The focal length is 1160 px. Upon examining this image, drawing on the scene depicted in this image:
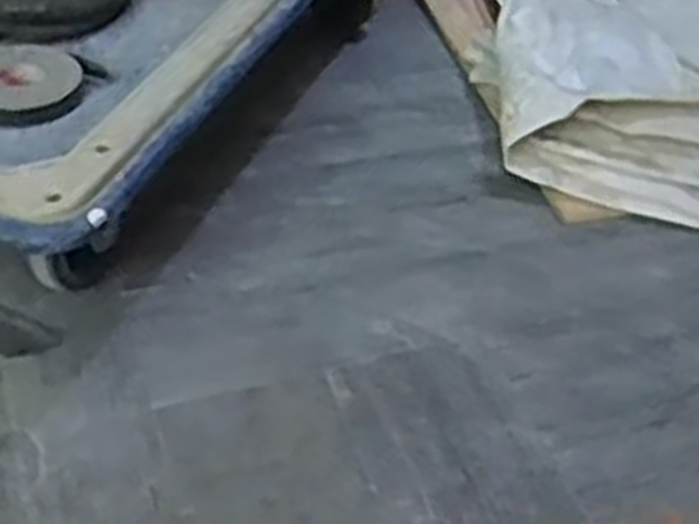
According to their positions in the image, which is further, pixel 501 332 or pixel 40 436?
pixel 501 332

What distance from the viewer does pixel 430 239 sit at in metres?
1.145

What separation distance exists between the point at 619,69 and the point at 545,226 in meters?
0.235

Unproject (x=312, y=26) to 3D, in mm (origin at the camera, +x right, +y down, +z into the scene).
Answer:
(-42, -275, 1372)

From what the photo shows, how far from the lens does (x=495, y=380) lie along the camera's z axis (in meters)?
1.023

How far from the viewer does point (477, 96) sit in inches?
53.61

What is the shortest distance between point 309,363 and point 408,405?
9.5 cm

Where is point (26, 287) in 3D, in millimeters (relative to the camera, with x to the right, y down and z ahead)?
(-289, 23, 1065)

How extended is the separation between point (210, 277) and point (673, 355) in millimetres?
437

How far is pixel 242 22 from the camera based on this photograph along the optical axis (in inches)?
42.79

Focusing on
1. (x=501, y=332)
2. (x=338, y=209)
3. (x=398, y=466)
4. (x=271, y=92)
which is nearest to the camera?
(x=398, y=466)

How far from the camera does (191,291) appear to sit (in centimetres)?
109.6

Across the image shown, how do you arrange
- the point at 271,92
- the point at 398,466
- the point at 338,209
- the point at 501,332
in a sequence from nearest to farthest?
the point at 398,466 < the point at 501,332 < the point at 338,209 < the point at 271,92

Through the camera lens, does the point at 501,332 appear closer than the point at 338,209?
Yes

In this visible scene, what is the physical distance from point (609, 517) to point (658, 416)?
125 millimetres

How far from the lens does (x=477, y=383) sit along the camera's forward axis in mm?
1021

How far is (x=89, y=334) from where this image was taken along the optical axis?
106.2 cm

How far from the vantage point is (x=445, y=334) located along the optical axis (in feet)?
3.508

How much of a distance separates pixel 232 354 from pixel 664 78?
60.8 centimetres

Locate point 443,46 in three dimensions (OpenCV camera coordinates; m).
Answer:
(0.118, -0.267, 1.443)

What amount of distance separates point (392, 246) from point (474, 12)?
453 mm

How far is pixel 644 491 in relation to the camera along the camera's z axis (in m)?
0.921

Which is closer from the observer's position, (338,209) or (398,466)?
(398,466)
